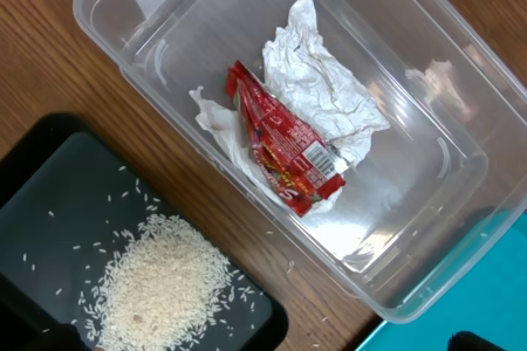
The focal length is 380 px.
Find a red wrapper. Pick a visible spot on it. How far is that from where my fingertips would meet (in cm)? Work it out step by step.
Where the fingertips would meet: at (262, 346), depth: about 9.5 cm
Red wrapper: at (294, 157), depth: about 31.5 cm
Forward = object depth - fingertip depth = 31.5 - 9.5 = 22.0 cm
Right of the fingertips: about 2.4 cm
Down from the fingertips: about -7.9 cm
Distance = sqrt(forward^2 + right^2 + down^2) = sqrt(22.0^2 + 2.4^2 + (-7.9)^2) = 23.5 cm
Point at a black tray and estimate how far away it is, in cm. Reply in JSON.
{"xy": [57, 176], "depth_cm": 33.9}
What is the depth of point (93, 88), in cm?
33.9
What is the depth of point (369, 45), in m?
0.350
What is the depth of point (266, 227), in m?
0.358
